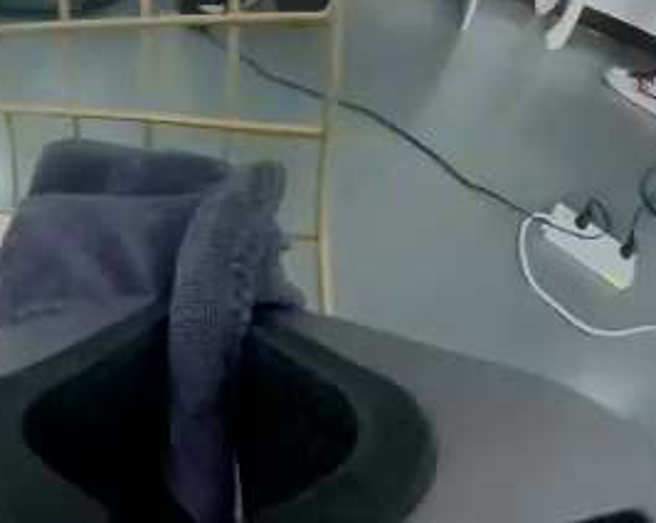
measured depth of pixel (x=186, y=102): 85 cm
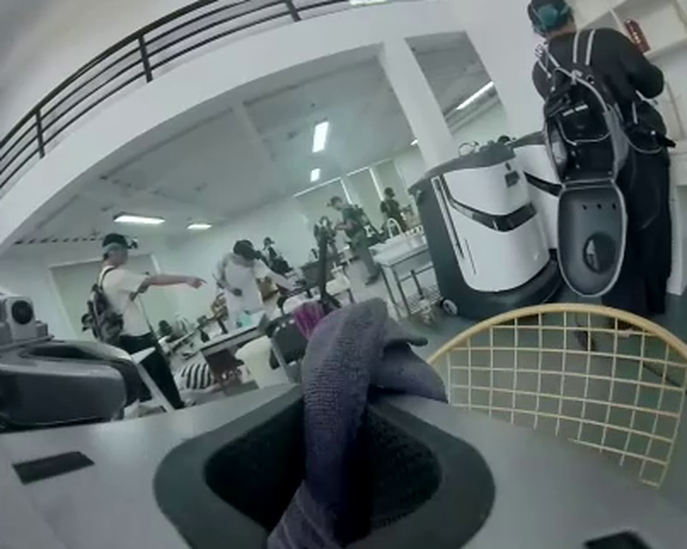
measured depth of pixel (x=374, y=103): 353 cm
